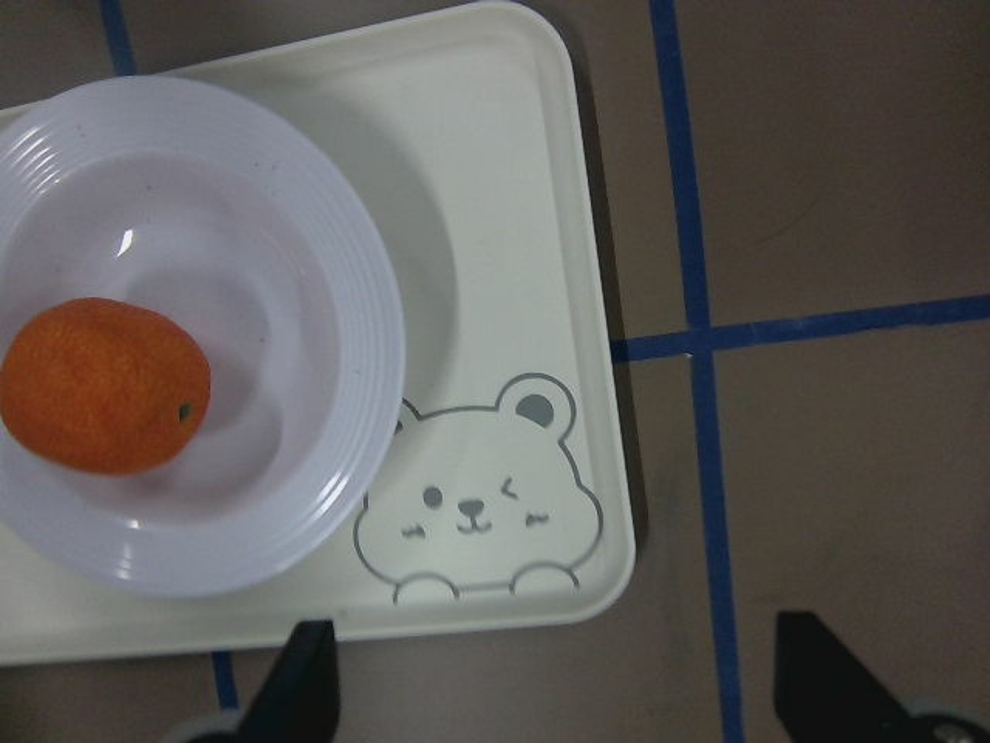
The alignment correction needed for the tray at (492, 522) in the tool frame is 2 centimetres to the left and 3 centimetres down.
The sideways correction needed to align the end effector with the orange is 16 centimetres to the left.
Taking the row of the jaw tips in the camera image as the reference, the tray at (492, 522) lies above it.
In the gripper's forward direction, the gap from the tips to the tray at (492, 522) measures 16 centimetres.
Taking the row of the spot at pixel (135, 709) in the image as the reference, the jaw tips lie above it.
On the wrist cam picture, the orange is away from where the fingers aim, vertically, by 4 centimetres up.
